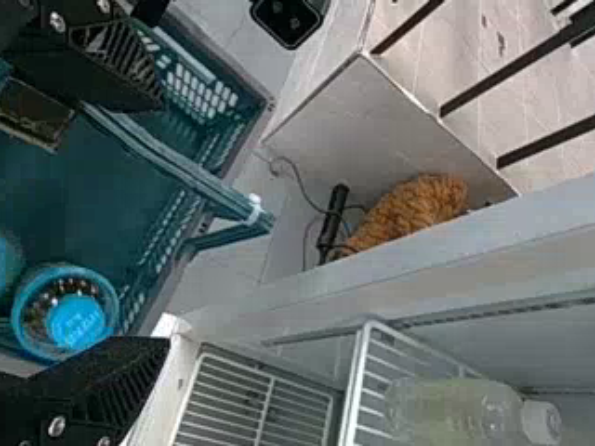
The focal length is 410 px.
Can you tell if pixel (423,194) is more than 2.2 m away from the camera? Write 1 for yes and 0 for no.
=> 0
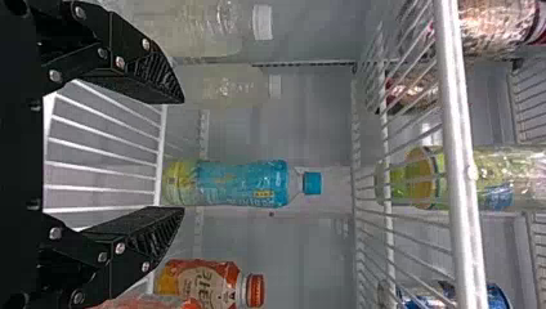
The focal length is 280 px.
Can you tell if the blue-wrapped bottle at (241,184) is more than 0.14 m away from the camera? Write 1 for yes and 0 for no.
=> 1
